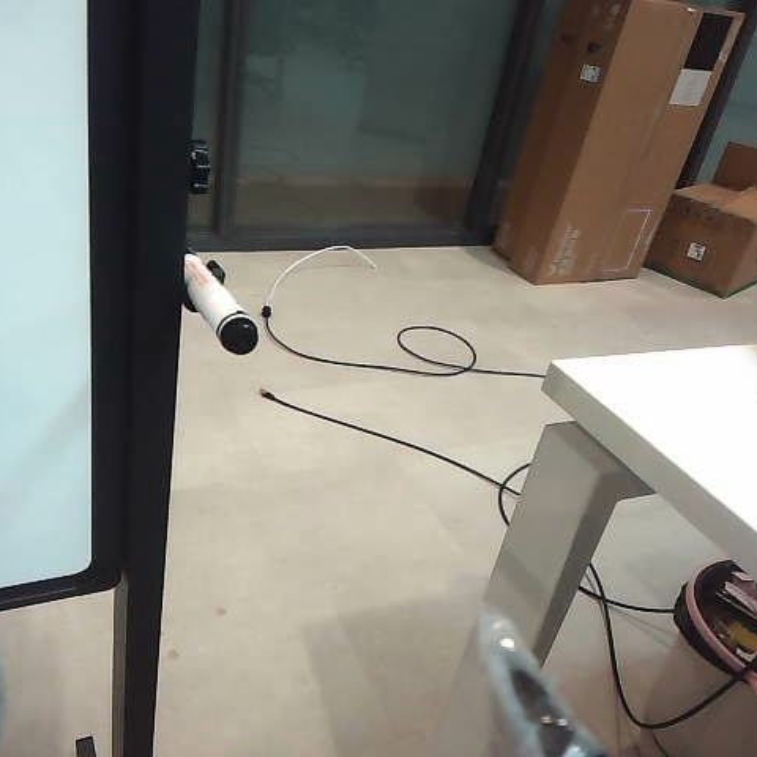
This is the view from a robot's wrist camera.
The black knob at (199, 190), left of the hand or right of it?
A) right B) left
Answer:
B)
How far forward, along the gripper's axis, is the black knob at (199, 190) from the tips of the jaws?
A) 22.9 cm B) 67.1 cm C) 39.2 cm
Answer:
A)
